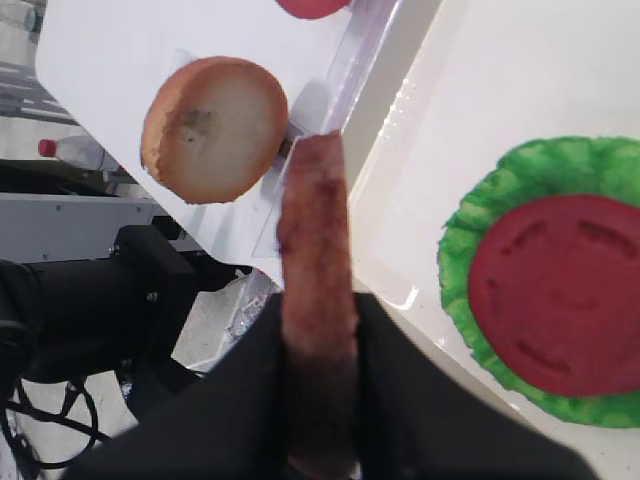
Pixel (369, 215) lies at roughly 0.30 m from the camera.
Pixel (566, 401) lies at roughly 0.20 m from the camera.
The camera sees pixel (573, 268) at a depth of 0.20 m.
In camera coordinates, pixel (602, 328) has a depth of 0.19 m.
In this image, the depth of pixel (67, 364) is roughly 0.39 m.
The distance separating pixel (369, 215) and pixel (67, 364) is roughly 0.27 m.
